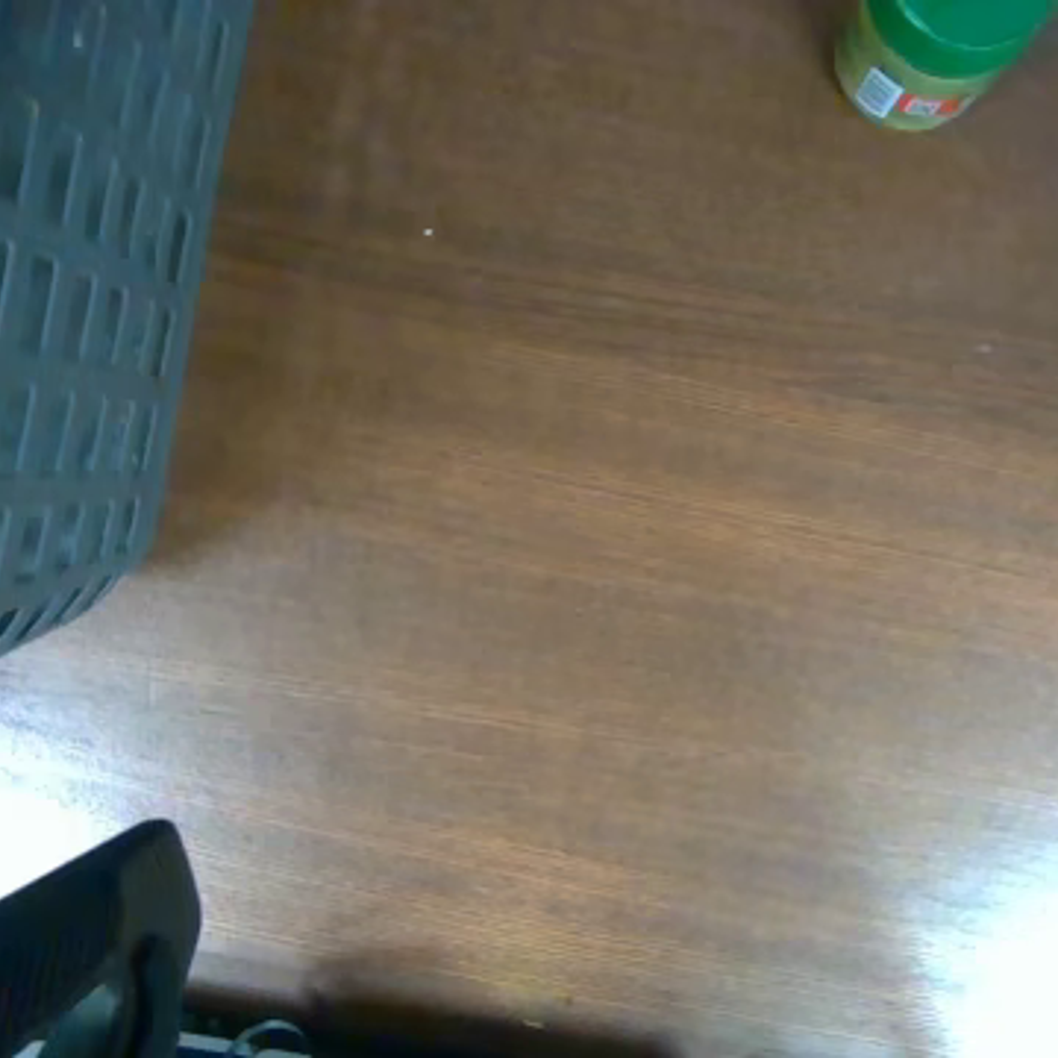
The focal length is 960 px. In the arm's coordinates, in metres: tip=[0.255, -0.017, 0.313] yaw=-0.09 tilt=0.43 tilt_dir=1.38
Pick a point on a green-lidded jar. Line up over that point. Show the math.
Green-lidded jar: at (933, 54)
Going straight down, the gripper lands at: (640, 588)
Error right in the picture ≈ 0.105 m
Error up in the picture ≈ 0.202 m
Picture right, in the arm's axes = (cos(yaw), sin(yaw)) = (cos(-0.09), sin(-0.09)) = (0.996, -0.090)
Picture up, in the arm's axes = (-sin(yaw), cos(yaw)) = (0.090, 0.996)
Move = error right · picture right + error up · picture up = 0.105 · (0.996, -0.090) + 0.202 · (0.090, 0.996) = (0.123, 0.192) m
New position = tip + move = (0.255, -0.017) + (0.123, 0.192) = (0.378, 0.175) m
Length of the move = √(0.123² + 0.192²) = 0.228 m
Lined up already (within 0.02 m)? 0.228 ≥ 0.02, so no
